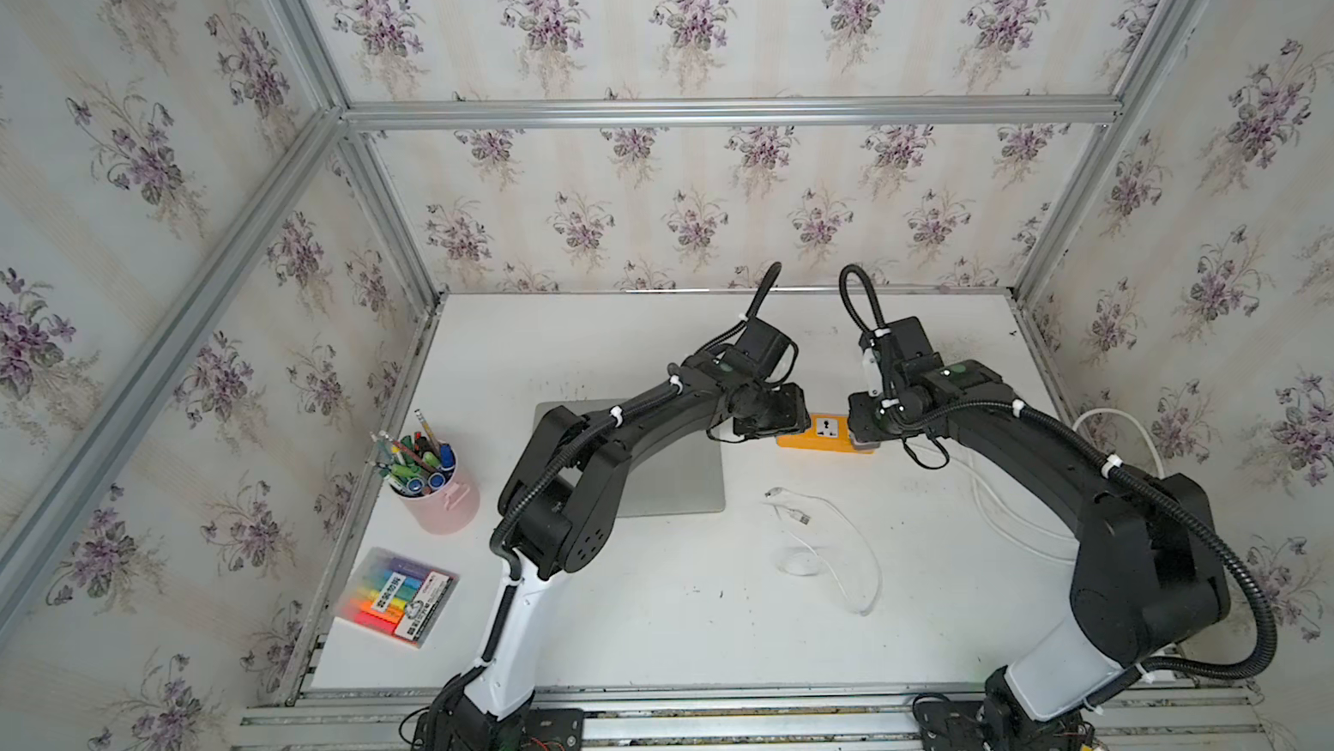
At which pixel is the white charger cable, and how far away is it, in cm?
(808, 518), 92.3 cm
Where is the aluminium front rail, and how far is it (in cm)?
(636, 738), 75.3 cm
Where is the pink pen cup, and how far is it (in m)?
(423, 470), 0.838 m
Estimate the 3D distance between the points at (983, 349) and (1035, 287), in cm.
20.2
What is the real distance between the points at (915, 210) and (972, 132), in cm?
16.3
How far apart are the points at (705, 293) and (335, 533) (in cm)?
74.6
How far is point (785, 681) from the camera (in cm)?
78.6
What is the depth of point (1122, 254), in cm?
100.0
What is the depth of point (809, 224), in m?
1.17
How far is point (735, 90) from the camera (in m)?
0.98
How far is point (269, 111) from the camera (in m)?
0.82
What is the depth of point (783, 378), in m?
0.83
